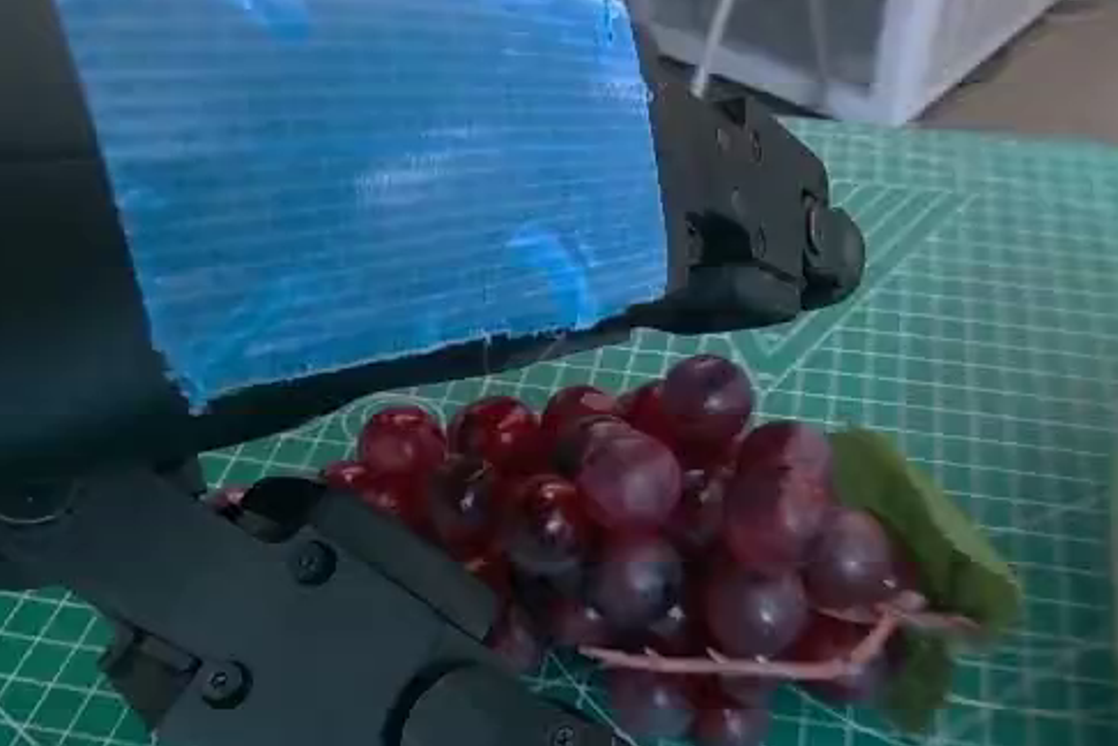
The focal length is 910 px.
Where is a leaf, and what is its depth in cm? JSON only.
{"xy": [919, 689], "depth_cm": 16.6}
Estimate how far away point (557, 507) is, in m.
0.148
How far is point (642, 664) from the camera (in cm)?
16.4
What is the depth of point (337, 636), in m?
0.087
